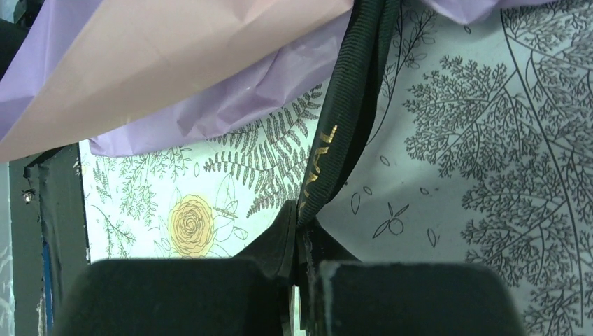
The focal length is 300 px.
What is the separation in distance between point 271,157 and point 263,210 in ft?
0.10

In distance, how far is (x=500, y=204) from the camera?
115 mm

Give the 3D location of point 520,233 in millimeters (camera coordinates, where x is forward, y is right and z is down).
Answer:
(111, 82, 23)

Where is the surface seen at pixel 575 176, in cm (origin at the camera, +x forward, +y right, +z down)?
(10.5, 9.7, 0.2)

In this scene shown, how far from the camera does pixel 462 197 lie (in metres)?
0.12

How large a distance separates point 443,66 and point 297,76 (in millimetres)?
66

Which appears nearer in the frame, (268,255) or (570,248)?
(268,255)

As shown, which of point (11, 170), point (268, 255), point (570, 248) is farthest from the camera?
point (11, 170)

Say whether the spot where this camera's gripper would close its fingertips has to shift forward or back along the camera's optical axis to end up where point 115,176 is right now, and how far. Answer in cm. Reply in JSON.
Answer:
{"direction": "forward", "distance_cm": 8.4}

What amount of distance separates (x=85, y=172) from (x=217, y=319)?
11.16 inches

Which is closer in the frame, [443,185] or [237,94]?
[443,185]

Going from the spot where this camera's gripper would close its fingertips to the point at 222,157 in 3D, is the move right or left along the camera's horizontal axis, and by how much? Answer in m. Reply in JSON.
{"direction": "left", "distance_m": 0.046}

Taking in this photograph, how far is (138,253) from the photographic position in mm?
211

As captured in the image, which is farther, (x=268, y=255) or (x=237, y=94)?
(x=237, y=94)

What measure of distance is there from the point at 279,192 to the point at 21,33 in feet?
1.01

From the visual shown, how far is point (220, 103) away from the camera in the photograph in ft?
0.53

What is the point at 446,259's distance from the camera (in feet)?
0.40

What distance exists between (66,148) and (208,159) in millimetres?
175

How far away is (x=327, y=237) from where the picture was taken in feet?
0.31

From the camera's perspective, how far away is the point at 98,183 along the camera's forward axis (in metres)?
0.24

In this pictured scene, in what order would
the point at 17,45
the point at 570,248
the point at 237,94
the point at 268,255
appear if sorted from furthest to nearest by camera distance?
1. the point at 17,45
2. the point at 237,94
3. the point at 570,248
4. the point at 268,255

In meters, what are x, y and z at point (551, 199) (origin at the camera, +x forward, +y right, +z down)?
(0.108, 0.091, 0.010)

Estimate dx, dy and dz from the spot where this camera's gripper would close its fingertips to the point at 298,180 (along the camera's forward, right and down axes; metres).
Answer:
(0.008, 0.000, -0.014)

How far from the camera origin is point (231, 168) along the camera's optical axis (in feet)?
0.59

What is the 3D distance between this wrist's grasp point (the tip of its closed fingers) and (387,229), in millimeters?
43

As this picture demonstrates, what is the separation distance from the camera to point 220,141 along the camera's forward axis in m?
0.18

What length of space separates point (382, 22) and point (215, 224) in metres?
0.14
